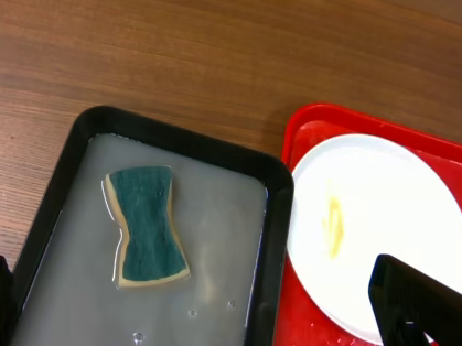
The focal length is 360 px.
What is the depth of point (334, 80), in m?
0.40
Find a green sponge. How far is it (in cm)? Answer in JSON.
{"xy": [151, 265], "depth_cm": 26.5}
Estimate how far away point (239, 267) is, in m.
0.30
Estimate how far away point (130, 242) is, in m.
0.27
